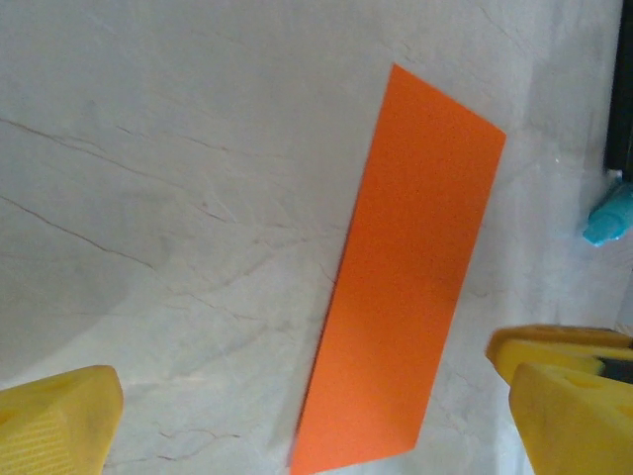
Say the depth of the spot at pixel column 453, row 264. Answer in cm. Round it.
about 24 centimeters

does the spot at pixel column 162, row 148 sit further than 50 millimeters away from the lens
yes

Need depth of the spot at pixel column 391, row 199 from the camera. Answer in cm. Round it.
about 19 centimeters

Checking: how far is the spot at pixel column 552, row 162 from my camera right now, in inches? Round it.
about 12 inches

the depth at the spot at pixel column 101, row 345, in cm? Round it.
about 12 centimeters

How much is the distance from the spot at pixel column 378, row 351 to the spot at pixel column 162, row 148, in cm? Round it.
about 15 centimeters

